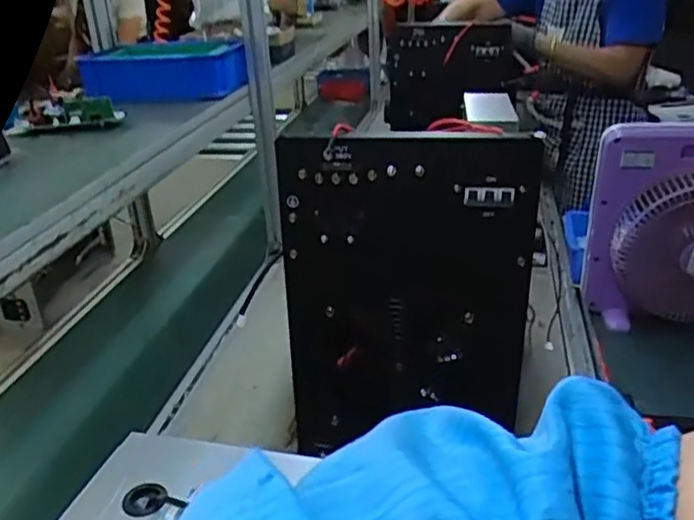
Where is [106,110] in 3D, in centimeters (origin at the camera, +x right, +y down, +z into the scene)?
(-38.0, -23.7, 106.0)

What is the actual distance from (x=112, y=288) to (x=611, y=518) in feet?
4.540

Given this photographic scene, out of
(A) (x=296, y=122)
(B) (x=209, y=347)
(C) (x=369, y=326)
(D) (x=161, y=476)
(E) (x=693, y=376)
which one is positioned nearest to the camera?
(D) (x=161, y=476)

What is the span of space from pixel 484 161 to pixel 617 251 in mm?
478

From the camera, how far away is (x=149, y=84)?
3.847ft

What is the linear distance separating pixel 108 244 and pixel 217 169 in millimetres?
458

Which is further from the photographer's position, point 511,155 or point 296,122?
point 296,122

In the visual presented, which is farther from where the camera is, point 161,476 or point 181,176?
point 181,176

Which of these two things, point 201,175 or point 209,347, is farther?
point 201,175

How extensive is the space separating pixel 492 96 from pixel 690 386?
0.525 meters

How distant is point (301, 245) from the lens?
0.753 meters

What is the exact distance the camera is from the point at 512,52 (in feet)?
4.483

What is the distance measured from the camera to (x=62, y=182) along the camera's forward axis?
42.10 inches

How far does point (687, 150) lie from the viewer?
1.012 meters

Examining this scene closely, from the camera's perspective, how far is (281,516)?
0.613 feet

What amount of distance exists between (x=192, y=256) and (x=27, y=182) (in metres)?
0.543

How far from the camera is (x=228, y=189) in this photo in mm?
1592

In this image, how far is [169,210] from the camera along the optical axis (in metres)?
1.693

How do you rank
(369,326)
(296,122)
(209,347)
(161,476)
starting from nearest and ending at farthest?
(161,476) < (369,326) < (209,347) < (296,122)

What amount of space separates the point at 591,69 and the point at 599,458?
137.0 centimetres

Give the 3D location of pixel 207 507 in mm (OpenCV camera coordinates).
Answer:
(-41, 73, 198)

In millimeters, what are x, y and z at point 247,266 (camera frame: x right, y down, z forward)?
(-235, 16, 1574)

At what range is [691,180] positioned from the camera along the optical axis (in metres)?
0.978
